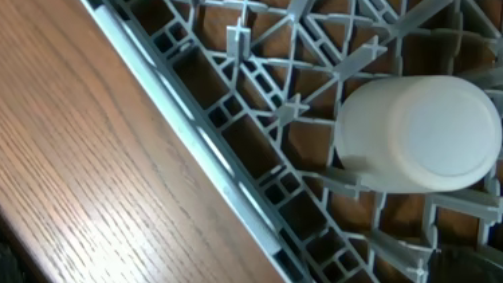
(1) Could you estimate how far the cup at (417, 133) is from the camera? Give it in mm. No need to be exact.
Solution: around 212 mm
(2) Check whether the width of the cup at (417, 133) is under 80 mm. Answer yes or no.
Solution: yes
